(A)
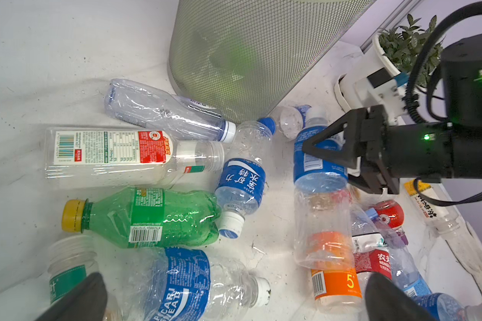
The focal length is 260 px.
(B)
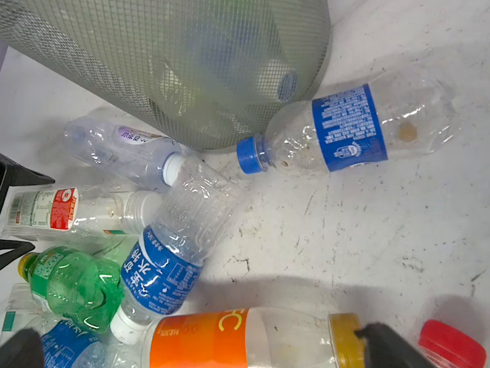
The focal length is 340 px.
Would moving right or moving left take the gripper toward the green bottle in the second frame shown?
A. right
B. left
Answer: B
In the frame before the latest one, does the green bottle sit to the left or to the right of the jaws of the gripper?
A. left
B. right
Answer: A
